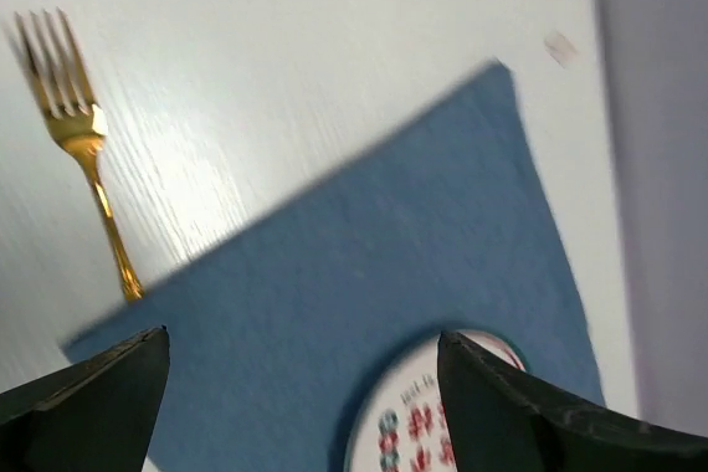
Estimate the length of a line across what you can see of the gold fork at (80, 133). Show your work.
Real size ≈ 15.0 cm
Edges: (34, 14), (142, 291)
Size in the image = √((142 − 34)² + (291 − 14)²) = 297 px
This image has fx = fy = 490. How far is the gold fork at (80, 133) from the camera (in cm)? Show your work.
Distance from the camera = focal length × real size / size in the image = 490 × 15.0 / 297 = 24.7 cm
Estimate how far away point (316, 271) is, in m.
0.330
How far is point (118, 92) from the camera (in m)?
0.260
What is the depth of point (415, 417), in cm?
39.3
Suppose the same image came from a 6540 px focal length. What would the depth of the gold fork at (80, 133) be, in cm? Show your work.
Distance from the camera = focal length × real size / size in the image = 6540 × 15.0 / 297 = 330.3 cm
